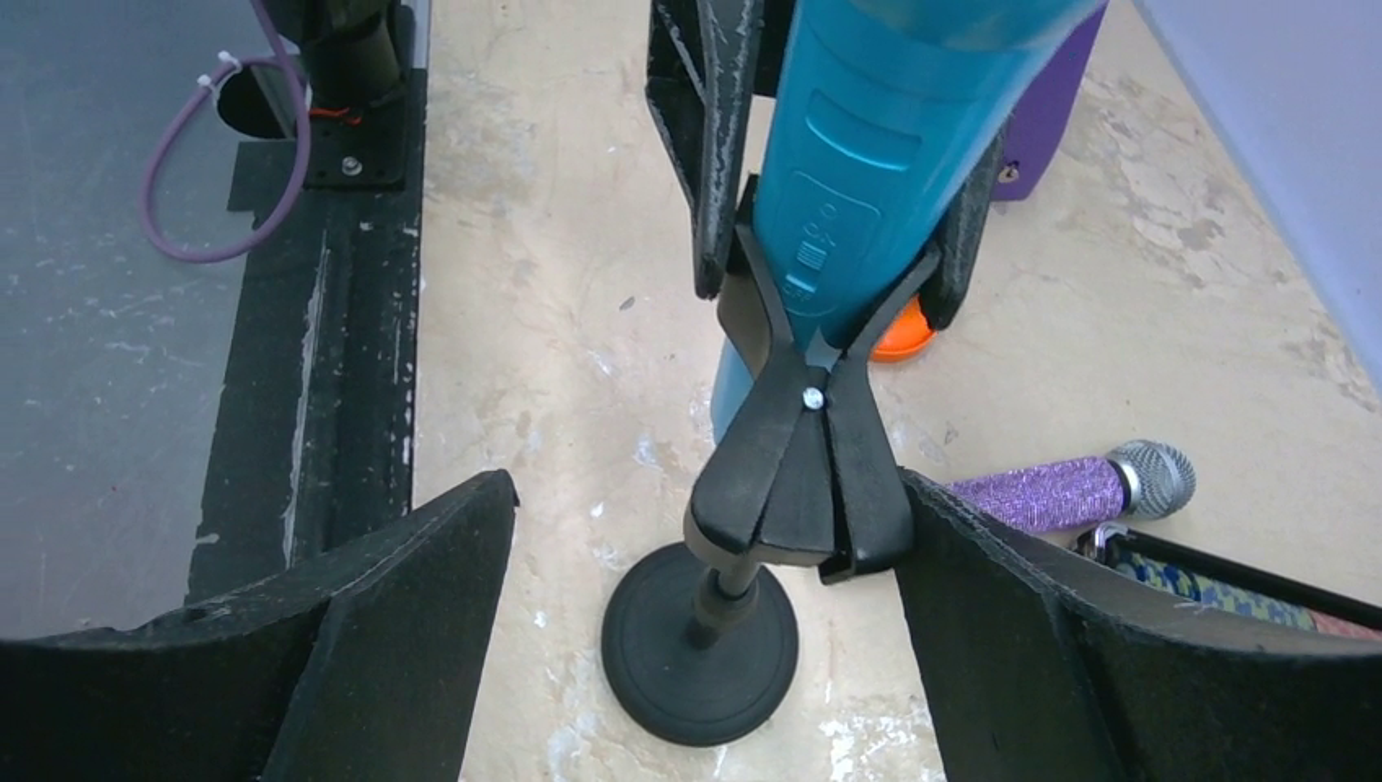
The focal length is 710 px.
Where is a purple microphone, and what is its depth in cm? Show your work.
Pixel: (1068, 496)
Endpoints: (1069, 461), (1078, 528)
Size in pixels = √((1078 − 1069)² + (528 − 461)²) = 68 px
Actual size ≈ 4.1 cm
Distance = focal length × actual size ÷ size in pixels = 710 × 4.1 ÷ 68 = 42.8 cm
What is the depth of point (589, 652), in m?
0.39
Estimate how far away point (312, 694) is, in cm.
7.5
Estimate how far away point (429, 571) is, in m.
0.10
